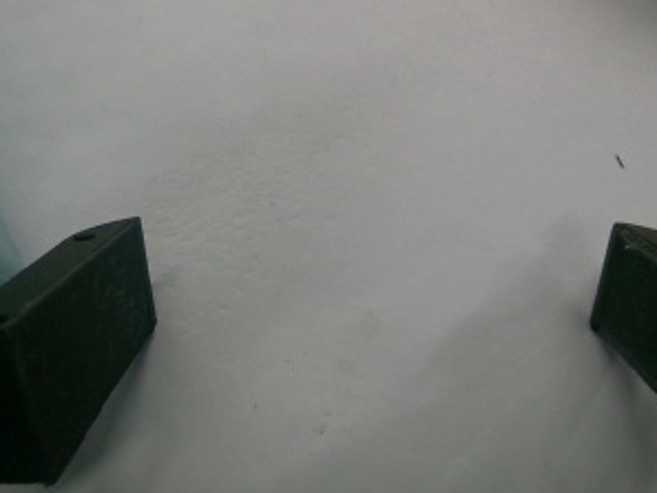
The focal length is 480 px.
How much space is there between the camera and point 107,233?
0.081m

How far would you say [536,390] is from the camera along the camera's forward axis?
0.094 metres

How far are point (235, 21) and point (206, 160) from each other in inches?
1.92

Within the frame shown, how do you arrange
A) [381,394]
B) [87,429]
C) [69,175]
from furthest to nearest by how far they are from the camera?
[69,175]
[381,394]
[87,429]

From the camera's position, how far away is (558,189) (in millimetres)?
115

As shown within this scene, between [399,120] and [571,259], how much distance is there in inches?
2.12

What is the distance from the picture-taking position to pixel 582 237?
0.357 feet

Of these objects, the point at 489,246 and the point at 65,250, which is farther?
the point at 489,246

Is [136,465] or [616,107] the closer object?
[136,465]

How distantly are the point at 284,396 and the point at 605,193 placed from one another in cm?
8.9

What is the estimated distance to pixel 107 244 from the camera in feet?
0.255

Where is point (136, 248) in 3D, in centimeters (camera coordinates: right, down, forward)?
(-3.3, 0.0, 8.5)

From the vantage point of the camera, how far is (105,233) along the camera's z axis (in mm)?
81

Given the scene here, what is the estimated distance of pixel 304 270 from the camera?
10.5 centimetres

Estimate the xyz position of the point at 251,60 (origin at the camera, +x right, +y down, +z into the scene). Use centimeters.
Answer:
(-2.1, -5.1, 13.2)

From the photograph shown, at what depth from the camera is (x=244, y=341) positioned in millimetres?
98

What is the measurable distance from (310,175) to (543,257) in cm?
5.7

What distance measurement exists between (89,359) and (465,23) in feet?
0.429

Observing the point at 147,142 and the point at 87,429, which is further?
the point at 147,142

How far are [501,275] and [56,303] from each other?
0.084m

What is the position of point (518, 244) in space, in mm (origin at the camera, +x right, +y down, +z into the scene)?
(43, 0, 108)

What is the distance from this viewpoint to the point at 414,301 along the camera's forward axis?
0.102 m

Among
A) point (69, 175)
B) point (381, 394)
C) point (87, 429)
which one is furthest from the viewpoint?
point (69, 175)
